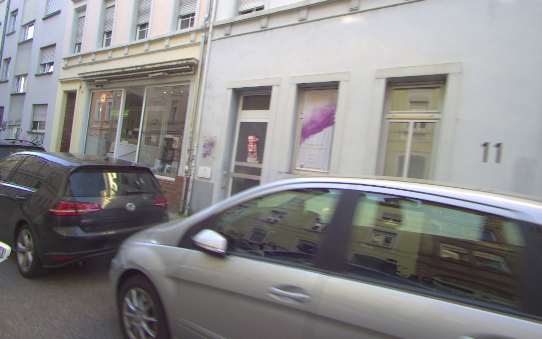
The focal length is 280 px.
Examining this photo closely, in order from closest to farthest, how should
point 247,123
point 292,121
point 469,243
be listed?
point 469,243 < point 292,121 < point 247,123

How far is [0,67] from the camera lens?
16.2 meters

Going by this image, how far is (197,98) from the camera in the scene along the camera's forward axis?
7.47 m

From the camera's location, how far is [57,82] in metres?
12.2

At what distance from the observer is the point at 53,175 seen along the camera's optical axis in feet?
11.0

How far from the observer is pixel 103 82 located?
10.0 m

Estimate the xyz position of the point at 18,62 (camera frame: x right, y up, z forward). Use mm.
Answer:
(-13601, 5912, 14944)

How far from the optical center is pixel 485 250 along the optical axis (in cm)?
224

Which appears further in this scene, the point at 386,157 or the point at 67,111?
the point at 67,111

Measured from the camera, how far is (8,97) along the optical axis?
15.2m

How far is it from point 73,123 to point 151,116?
18.2 metres

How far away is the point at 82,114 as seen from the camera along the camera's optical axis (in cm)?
1086

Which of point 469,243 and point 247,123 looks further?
point 247,123

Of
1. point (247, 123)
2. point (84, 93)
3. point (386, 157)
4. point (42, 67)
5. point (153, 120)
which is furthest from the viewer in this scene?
point (153, 120)

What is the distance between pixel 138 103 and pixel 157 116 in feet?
52.4

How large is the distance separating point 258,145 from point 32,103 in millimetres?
13293

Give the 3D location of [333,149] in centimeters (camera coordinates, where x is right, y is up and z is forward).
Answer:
(126, 56, 573)

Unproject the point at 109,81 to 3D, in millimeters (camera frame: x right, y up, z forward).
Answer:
(-5709, 3242, 9807)

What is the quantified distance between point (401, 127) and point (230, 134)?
3908 mm

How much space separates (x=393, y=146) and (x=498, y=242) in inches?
142

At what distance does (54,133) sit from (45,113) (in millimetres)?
1696

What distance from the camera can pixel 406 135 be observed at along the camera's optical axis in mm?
5513
